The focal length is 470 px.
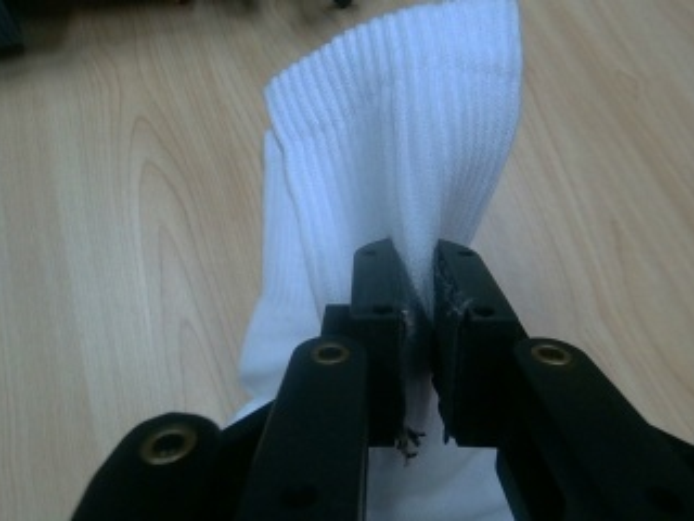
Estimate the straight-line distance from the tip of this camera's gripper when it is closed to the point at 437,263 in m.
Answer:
0.013

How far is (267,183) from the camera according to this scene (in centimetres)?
23.9

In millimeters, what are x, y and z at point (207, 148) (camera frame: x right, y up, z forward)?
(-74, 59, 252)

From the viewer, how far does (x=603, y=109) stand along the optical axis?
0.271 m

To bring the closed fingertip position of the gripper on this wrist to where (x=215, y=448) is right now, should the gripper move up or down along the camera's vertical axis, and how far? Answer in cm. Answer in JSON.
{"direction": "down", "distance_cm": 1.7}

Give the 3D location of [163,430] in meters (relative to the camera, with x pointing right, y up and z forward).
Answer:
(-0.023, -0.022, 0.061)

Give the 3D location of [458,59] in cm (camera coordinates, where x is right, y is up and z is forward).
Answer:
(2.8, 5.0, 11.5)

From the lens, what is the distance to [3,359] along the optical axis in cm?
21.4

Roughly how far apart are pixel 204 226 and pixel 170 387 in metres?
0.078

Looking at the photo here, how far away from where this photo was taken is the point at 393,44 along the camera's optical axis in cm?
11.4

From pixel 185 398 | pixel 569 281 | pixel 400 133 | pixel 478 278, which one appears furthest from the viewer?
pixel 569 281

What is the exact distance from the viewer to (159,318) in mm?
222

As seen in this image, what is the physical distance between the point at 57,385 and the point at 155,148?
0.123 metres

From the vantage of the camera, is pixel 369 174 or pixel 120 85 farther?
pixel 120 85

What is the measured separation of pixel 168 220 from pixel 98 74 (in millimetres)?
99

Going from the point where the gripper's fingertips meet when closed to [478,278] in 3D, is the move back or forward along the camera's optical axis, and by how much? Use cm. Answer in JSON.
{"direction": "back", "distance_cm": 2.4}

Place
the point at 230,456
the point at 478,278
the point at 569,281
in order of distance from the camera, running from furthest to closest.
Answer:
1. the point at 569,281
2. the point at 478,278
3. the point at 230,456

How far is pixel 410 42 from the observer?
113 millimetres

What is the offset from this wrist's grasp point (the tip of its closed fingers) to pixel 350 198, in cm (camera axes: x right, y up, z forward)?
(-1.2, 2.3, 1.7)

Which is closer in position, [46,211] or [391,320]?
[391,320]

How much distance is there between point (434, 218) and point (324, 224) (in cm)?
3.5

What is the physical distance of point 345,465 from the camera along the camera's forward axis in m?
0.052

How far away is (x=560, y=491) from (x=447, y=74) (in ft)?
0.308

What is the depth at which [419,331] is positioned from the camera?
9.9 cm

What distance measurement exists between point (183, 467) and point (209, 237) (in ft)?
0.625

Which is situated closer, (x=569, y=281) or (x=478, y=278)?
(x=478, y=278)

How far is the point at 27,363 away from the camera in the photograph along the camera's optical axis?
214 mm
